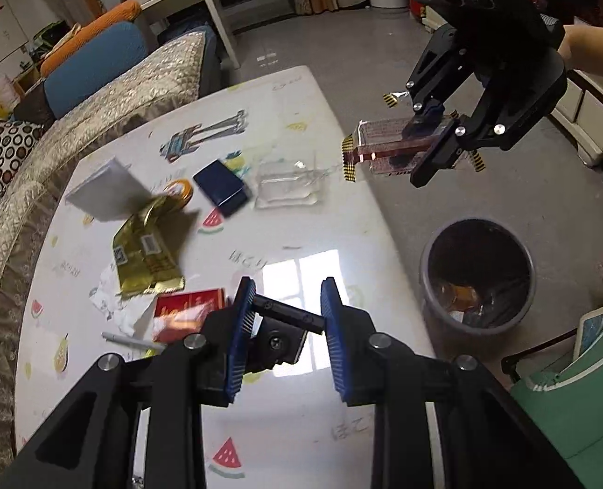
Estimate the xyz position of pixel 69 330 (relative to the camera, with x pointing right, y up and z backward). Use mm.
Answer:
(-355, -144, -325)

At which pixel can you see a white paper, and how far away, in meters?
(105, 190), 0.277 meters

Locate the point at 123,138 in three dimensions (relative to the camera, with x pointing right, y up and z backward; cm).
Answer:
(-45.3, 26.2, -59.5)

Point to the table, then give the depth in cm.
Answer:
[287, 396], 23.8 cm

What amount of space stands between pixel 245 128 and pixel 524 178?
37.33 inches

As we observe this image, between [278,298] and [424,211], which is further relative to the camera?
[424,211]

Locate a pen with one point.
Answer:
(122, 340)

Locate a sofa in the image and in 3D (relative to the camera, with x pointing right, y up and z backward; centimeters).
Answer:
[52, 154], at (-108.0, 36.7, -85.4)

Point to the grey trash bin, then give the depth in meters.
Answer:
(479, 275), 0.581 meters

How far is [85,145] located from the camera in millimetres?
824

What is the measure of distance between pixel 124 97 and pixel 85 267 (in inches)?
30.99

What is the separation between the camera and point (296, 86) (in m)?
0.51

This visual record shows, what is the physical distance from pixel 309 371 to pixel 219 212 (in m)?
0.23

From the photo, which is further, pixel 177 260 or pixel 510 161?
pixel 510 161

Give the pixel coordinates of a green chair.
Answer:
(595,406)

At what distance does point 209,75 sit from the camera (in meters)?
1.11

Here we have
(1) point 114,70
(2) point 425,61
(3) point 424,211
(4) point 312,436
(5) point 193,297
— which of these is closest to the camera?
(2) point 425,61

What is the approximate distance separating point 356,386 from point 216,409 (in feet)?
0.76

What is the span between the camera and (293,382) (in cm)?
24.4

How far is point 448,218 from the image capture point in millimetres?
791

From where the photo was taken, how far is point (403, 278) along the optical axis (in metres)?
0.27

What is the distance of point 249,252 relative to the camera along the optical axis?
0.33 metres

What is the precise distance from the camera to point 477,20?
113 millimetres
